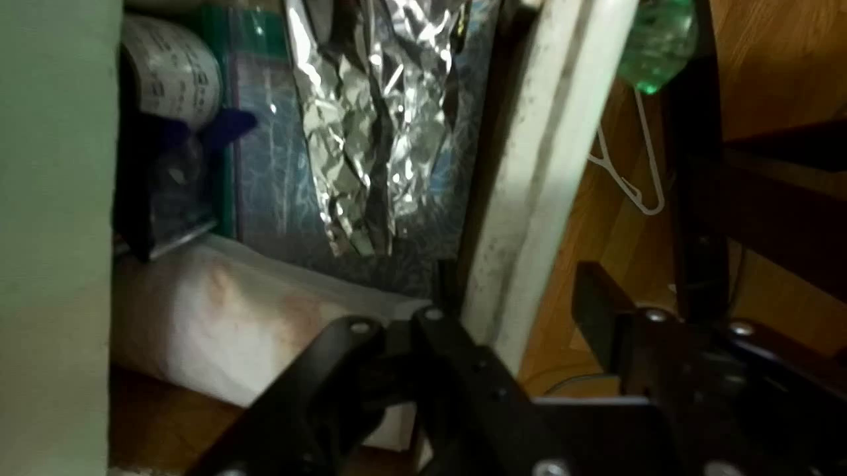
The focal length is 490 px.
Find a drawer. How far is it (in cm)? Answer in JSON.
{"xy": [531, 199], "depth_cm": 14.2}
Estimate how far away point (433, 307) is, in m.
0.130
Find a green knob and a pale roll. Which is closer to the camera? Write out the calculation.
Green knob: at (662, 47), depth ≈ 16.9 cm
Pale roll: at (245, 317), depth ≈ 23.7 cm
Comparison: 16.9 < 23.7
Answer: green knob
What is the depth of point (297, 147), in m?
0.247
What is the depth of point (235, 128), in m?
0.245
